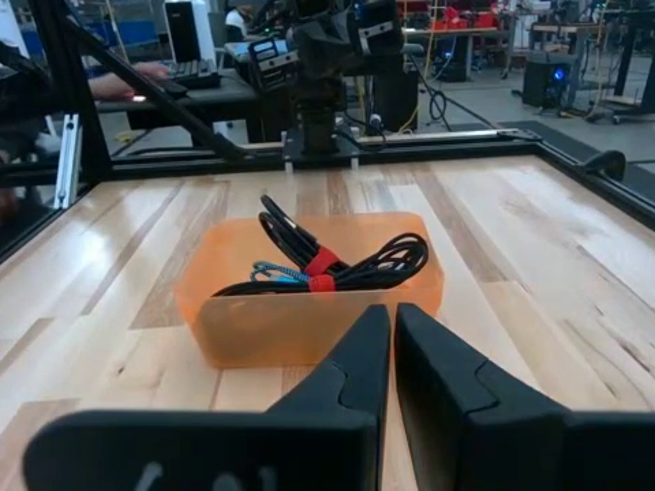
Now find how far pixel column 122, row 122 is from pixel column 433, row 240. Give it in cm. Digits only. 89.1
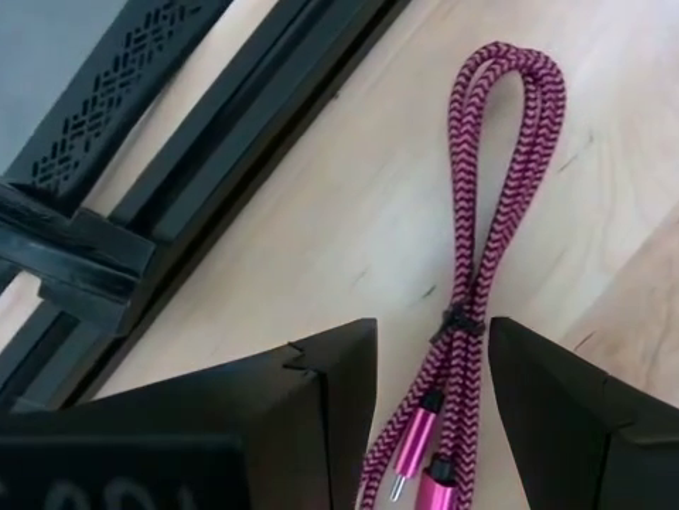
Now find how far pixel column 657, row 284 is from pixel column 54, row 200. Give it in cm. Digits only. 18.0
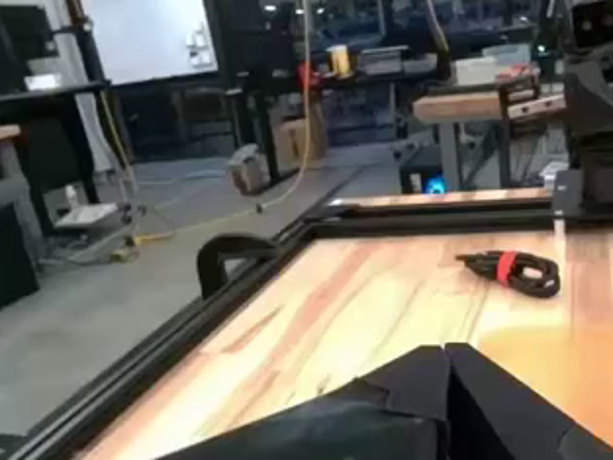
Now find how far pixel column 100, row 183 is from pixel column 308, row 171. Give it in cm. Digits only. 162.1
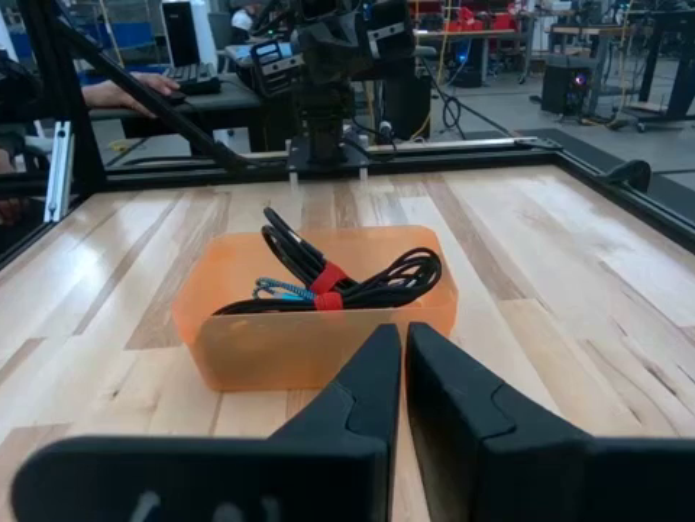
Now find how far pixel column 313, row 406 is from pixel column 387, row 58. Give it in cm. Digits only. 55.9
